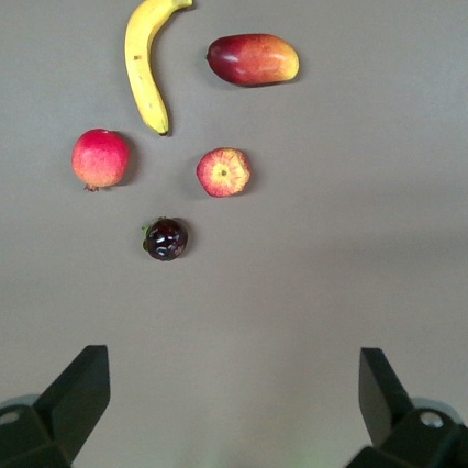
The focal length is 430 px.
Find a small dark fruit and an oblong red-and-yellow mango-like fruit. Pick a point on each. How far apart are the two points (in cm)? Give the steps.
Small dark fruit: pixel (165, 236), depth ≈ 59.8 cm
Oblong red-and-yellow mango-like fruit: pixel (243, 58), depth ≈ 55.3 cm
Difference across the image ≈ 25.9 cm
Depth difference = 59.8 - 55.3 = 4.5 cm
Total distance = √(difference across the image² + depth difference²) = √(25.9² + 4.5²) = 26.3 cm
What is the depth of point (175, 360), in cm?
67.7
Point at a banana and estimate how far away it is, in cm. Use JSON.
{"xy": [153, 12], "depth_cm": 57.0}
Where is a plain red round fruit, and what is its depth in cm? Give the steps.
Pixel: (101, 154)
Edges: (84, 133), (116, 182)
Size in the image = √((116 - 84)² + (182 - 133)²) = 59 px
True size ≈ 7.8 cm
Depth = focal length · true size / size in the image = 430 · 7.8 / 59 = 56.8 cm
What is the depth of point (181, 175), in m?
0.630
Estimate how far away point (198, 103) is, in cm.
61.4
